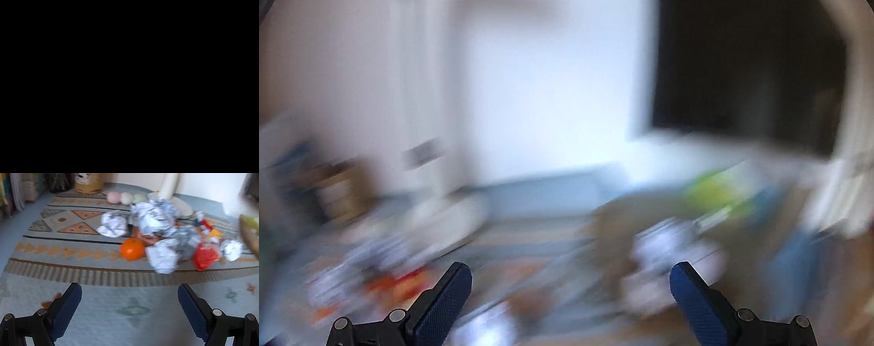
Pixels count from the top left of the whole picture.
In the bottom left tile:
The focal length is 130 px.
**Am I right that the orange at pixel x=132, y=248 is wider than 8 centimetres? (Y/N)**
N.

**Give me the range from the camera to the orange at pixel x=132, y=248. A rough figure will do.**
Approx. 21 centimetres.

